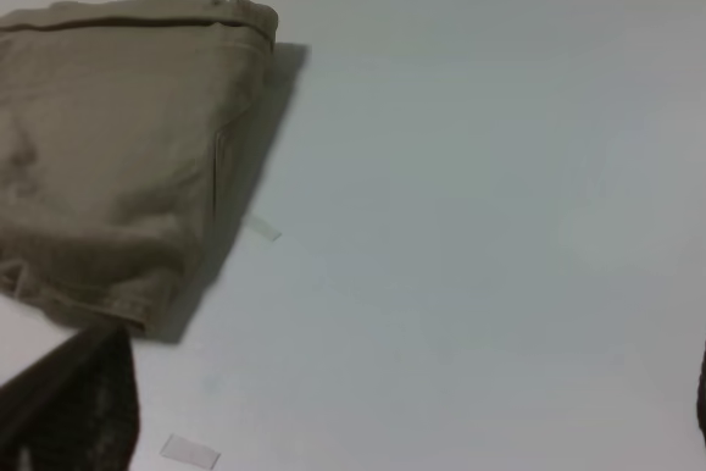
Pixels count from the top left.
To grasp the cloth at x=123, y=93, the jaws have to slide left.
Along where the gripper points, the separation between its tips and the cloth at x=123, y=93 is 39.2cm.
